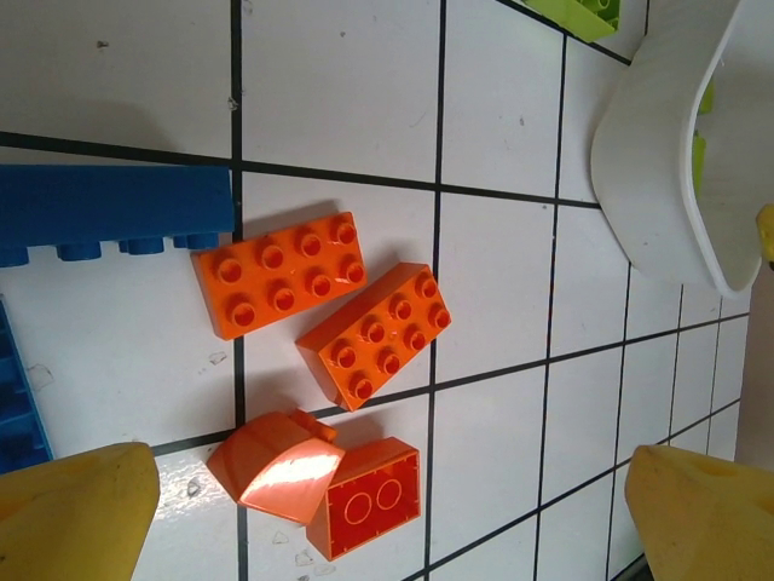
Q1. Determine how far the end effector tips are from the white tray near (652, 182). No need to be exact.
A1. ~25 centimetres.

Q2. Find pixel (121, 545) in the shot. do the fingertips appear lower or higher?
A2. Higher.

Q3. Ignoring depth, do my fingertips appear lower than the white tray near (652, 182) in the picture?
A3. Yes.

